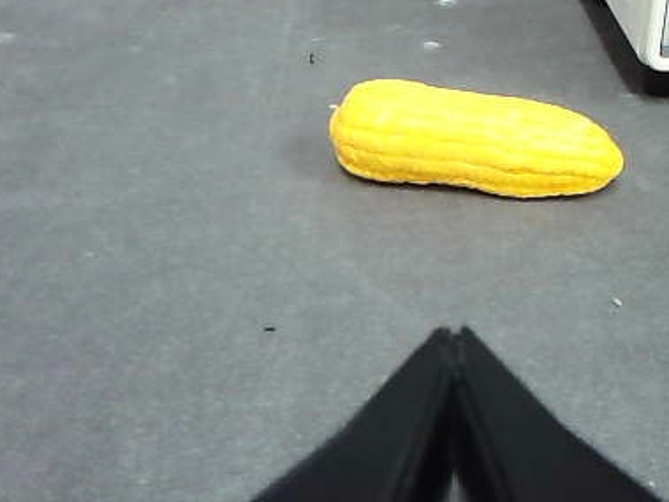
Relative to the hand, does the yellow corn cob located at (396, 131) fall on the left or right?
A) left
B) right
A)
How much does the wrist need to advance for the fingertips to be even with the yellow corn cob?
A) 0.119 metres
B) 0.237 metres
B)
